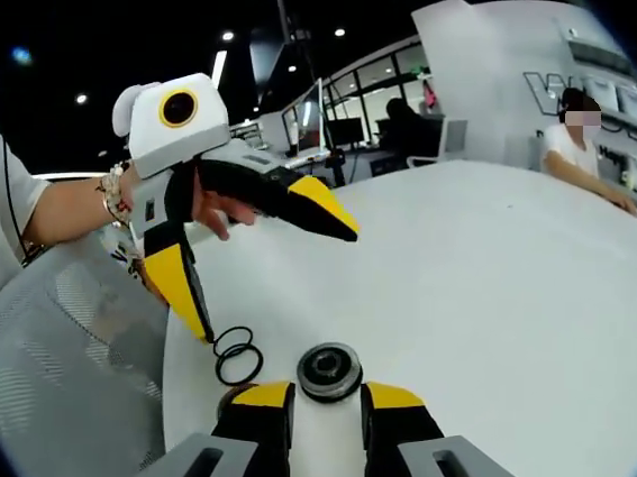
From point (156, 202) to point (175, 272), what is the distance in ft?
0.181

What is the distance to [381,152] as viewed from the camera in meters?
1.975

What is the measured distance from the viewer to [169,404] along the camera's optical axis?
13.6 centimetres

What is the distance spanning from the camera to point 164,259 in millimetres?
101

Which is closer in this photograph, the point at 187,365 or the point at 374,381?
the point at 374,381

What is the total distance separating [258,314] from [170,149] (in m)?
0.178

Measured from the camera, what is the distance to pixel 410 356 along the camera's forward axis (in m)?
0.145

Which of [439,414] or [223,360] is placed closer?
[439,414]

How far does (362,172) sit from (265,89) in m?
1.513

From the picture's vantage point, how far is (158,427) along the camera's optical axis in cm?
12.2

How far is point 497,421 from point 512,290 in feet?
0.452

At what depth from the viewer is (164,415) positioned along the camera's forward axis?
0.409ft

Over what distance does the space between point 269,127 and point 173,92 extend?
18.741ft

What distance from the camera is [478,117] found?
164.9 centimetres

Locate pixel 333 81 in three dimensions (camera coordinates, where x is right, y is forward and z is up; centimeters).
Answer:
(22.9, 366.4, 291.1)

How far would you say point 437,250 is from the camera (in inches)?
10.53

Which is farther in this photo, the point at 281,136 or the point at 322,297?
the point at 281,136

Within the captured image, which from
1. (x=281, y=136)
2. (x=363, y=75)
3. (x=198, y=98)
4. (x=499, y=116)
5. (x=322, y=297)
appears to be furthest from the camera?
(x=281, y=136)

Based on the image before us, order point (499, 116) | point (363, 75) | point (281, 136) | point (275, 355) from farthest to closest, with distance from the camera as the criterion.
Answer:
point (281, 136) > point (363, 75) > point (499, 116) > point (275, 355)

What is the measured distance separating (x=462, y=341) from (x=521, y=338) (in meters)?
0.054

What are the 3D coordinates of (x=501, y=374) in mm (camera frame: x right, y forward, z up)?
(123, 103, -87)

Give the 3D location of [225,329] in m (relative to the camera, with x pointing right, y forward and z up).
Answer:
(-0.099, 0.221, -0.092)

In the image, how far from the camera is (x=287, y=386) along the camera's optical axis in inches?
3.65
